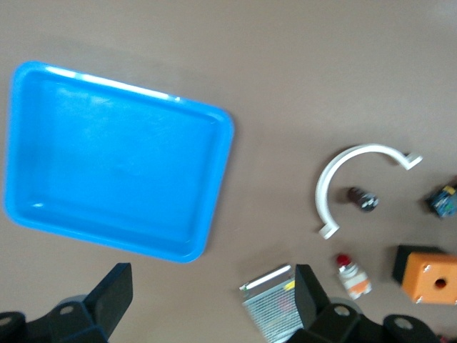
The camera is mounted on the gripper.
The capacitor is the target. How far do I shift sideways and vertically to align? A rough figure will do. 216 mm right and 1 mm up
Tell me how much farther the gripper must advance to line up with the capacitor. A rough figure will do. about 267 mm
